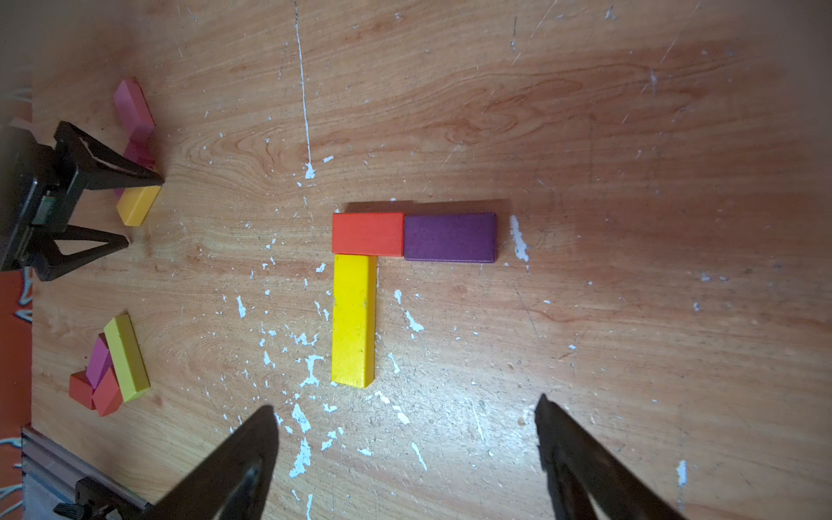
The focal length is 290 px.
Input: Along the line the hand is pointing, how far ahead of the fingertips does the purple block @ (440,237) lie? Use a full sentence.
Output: The approach depth from the fingertips to the purple block @ (440,237) is about 0.111 meters.
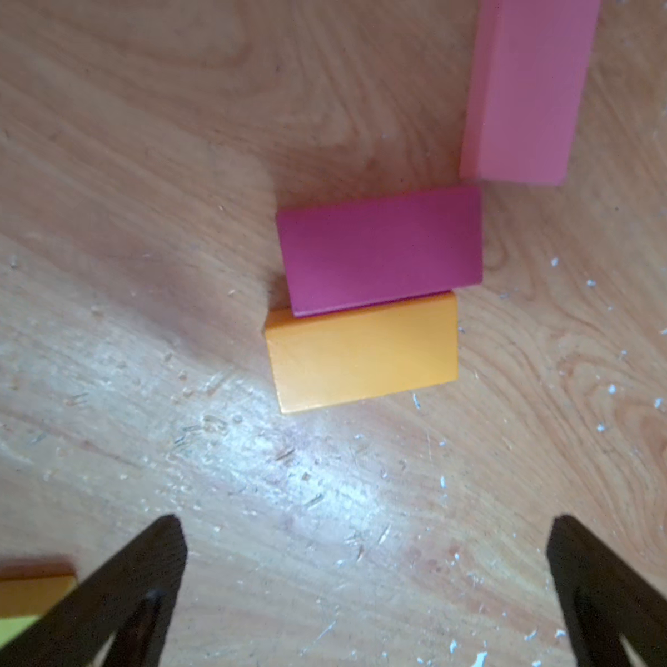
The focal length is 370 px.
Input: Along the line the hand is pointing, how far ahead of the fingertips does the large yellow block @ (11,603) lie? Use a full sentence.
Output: The approach depth from the fingertips to the large yellow block @ (11,603) is about 0.012 meters.
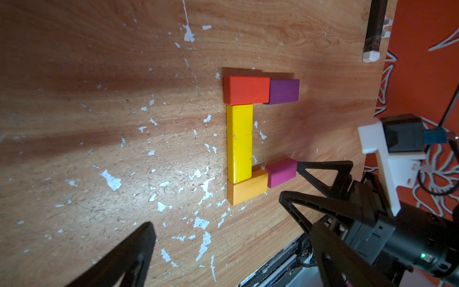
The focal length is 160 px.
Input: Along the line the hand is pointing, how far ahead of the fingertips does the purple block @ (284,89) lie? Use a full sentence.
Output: The approach depth from the fingertips to the purple block @ (284,89) is about 0.158 meters.
